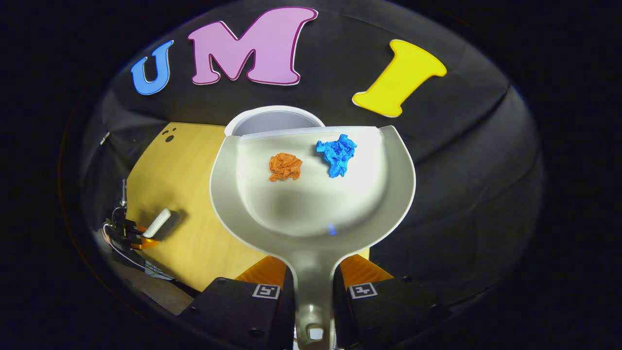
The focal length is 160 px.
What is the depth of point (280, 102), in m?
0.296
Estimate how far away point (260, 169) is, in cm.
18.3
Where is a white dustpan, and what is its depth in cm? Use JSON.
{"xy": [311, 209], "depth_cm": 16.3}
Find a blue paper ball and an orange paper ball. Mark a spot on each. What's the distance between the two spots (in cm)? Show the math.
Blue paper ball: pixel (336, 154), depth ≈ 16.9 cm
Orange paper ball: pixel (285, 166), depth ≈ 17.5 cm
Gap in the image plane ≈ 5.9 cm
Depth gap = 17.5 - 16.9 = 0.6 cm
Distance = √(gap in the image plane² + depth gap²) = √(5.9² + 0.6²) = 5.9 cm
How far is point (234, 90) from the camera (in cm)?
25.9
